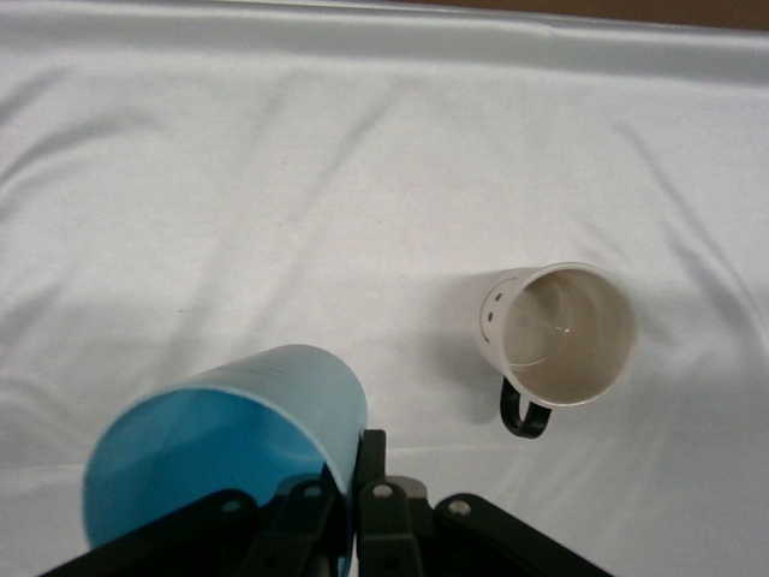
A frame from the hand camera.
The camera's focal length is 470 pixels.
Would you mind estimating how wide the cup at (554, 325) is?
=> About 9.6 centimetres.
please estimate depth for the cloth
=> About 36.1 centimetres.
